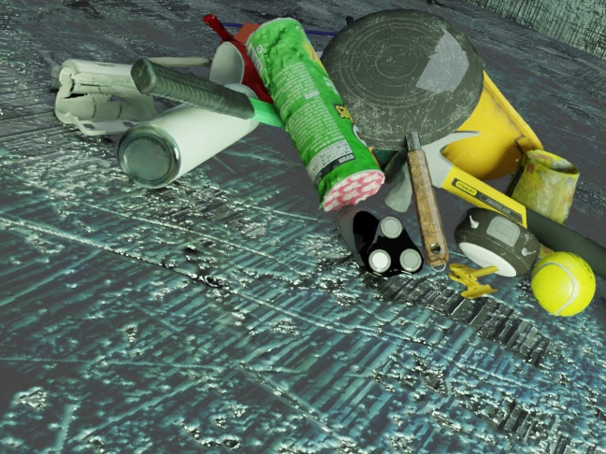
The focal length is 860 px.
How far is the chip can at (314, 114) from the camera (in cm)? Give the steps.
Edge pixels: (270, 20), (357, 203)
Actual span across the line of sight ≈ 22.2 cm
Apparent span = sqrt((357 - 270)^2 + (203 - 20)^2) = 203 px
Distance from the camera = focal length * actual span / apparent span = 860 * 22.2 / 203 = 94.0 cm
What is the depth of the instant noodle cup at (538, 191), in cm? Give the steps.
Edge pixels: (514, 171), (573, 199)
Actual span across the line of sight ≈ 7.9 cm
Apparent span = sqrt((573 - 514)^2 + (199 - 171)^2) = 65 px
Distance from the camera = focal length * actual span / apparent span = 860 * 7.9 / 65 = 104.5 cm
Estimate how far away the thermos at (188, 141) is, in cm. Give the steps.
Edge pixels: (134, 183), (238, 117)
Actual span across the line of sight ≈ 13.2 cm
Apparent span = sqrt((238 - 134)^2 + (183 - 117)^2) = 123 px
Distance from the camera = focal length * actual span / apparent span = 860 * 13.2 / 123 = 92.3 cm
